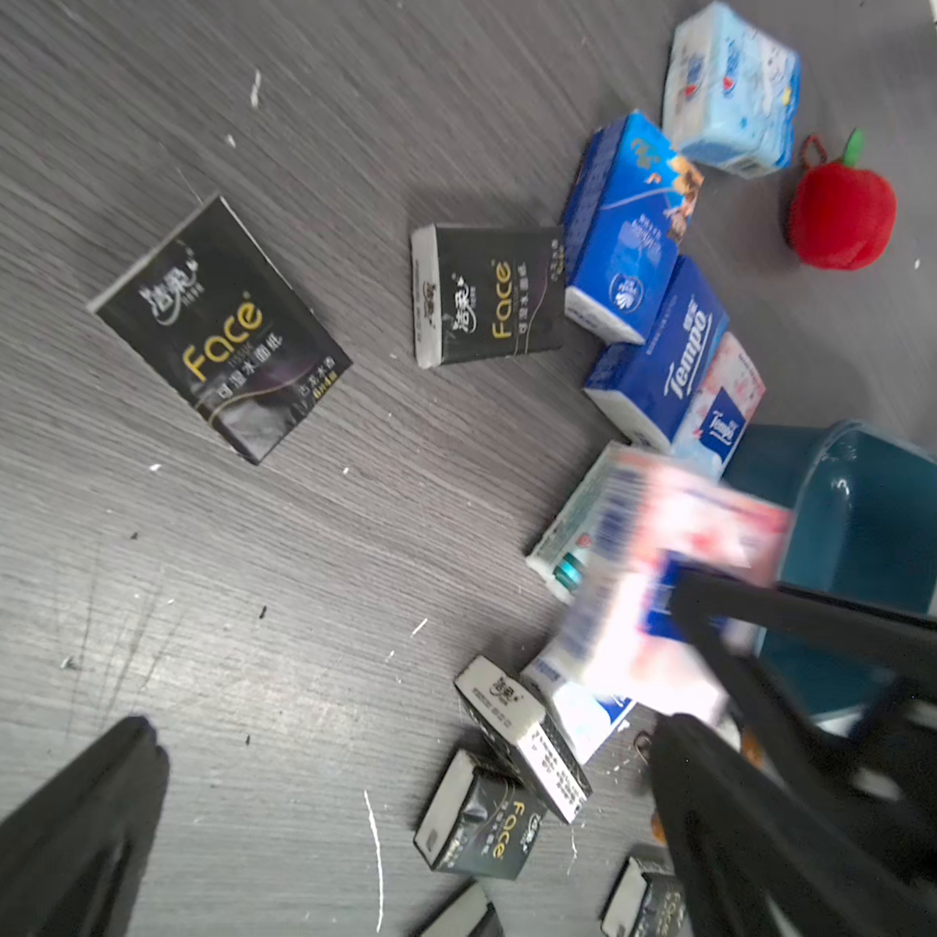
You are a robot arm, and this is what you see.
To be in line with the red plush apple at [842, 207], the fingertips should slide 0.254 m to the right.
Relative to the fingertips, the closer of the teal-edged pack at [575, 520] and the light blue pack at [728, 90] is the teal-edged pack.
Centering the tool tip on the blue Tempo pack at [660, 358] calls for a sideways translation of 0.123 m to the right.
Of the blurred pink-and-white pack at [679, 526] and the pink Tempo pack at [725, 410], the one the claw is nearest to is the blurred pink-and-white pack.
The separation between the fingertips and the dark blue pack at [627, 229] measures 0.206 m.
For the fingertips to be even with the red plush apple at [842, 207], the arm must advance 0.262 m.
